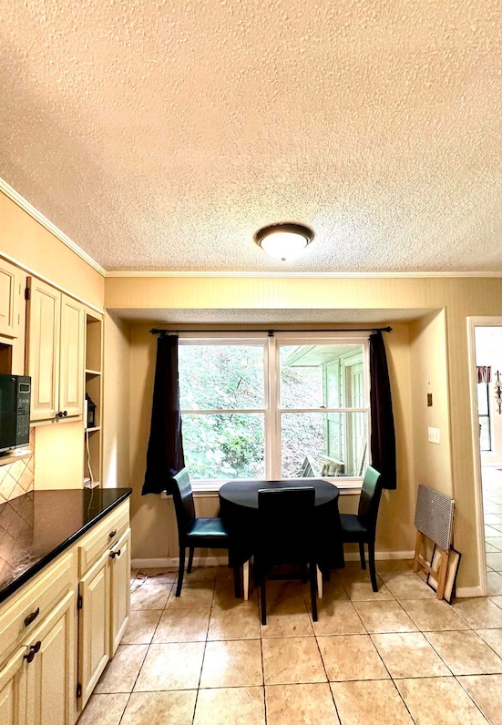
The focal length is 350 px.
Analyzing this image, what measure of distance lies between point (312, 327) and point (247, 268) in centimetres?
105

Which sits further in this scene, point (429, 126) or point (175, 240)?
point (175, 240)

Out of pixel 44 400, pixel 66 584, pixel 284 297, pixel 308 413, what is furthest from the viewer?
pixel 308 413

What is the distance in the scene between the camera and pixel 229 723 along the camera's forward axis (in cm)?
158

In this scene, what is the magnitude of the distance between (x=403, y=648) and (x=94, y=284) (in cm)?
316

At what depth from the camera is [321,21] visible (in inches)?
37.5

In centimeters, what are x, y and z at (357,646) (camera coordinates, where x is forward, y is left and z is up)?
(212, -66, -177)

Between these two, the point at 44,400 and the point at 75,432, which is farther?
the point at 75,432

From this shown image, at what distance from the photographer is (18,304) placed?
5.32 feet

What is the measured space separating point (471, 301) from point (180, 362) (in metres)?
2.58

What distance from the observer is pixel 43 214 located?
73.3 inches

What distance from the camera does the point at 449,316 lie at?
2912 millimetres

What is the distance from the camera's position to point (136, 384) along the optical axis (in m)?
3.33

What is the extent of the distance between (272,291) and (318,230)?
78 centimetres

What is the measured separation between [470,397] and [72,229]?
10.1 feet

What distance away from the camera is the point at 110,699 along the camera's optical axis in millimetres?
1691

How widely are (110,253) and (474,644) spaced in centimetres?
345

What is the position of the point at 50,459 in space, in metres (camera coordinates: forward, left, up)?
(2.21, 1.32, -0.64)

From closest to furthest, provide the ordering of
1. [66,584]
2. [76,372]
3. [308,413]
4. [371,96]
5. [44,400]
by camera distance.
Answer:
[371,96]
[66,584]
[44,400]
[76,372]
[308,413]

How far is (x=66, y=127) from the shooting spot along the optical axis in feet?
4.18

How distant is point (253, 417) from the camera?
3488 millimetres

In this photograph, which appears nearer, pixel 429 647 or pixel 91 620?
pixel 91 620

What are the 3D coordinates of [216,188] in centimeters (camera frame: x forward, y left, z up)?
(168, 17, 81)
